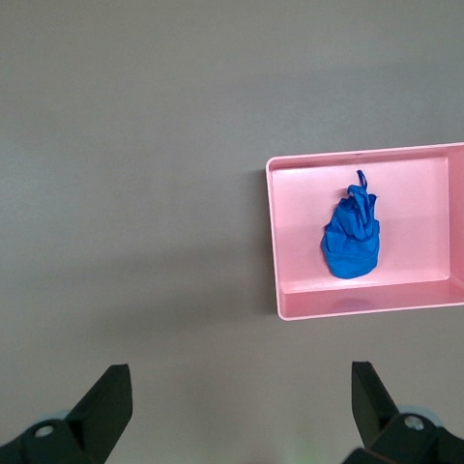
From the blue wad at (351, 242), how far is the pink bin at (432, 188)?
16.9 centimeters
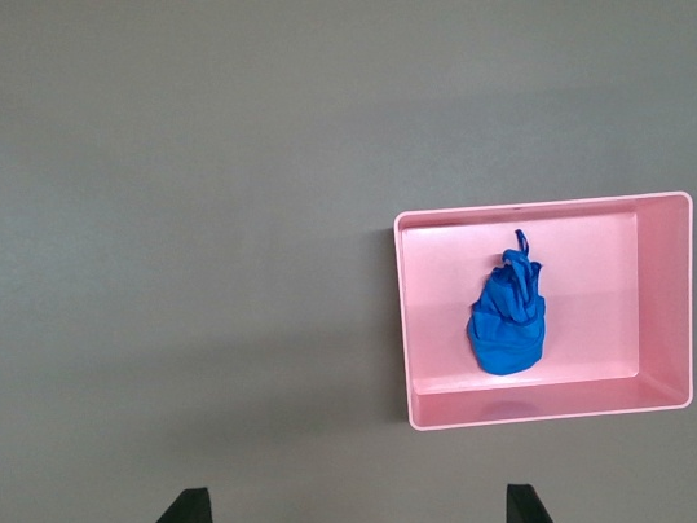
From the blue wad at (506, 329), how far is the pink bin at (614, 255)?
17.0 centimeters
